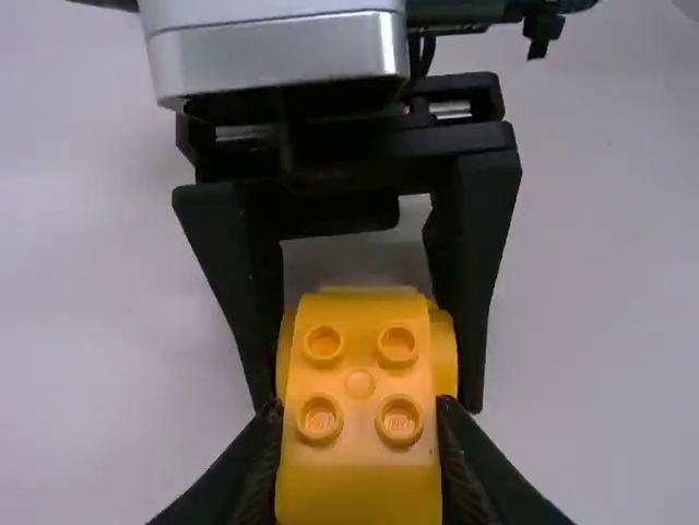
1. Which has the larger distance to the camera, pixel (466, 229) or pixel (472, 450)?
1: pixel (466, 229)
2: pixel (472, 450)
1
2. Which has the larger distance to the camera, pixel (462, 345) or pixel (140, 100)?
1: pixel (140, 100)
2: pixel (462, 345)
1
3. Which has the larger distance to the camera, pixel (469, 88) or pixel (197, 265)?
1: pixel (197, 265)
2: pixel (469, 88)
1
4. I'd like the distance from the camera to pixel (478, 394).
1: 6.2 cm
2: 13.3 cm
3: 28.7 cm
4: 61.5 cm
2
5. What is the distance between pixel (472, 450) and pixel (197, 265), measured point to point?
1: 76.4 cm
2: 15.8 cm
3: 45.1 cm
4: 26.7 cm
2
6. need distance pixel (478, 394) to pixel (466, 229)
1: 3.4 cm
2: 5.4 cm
2
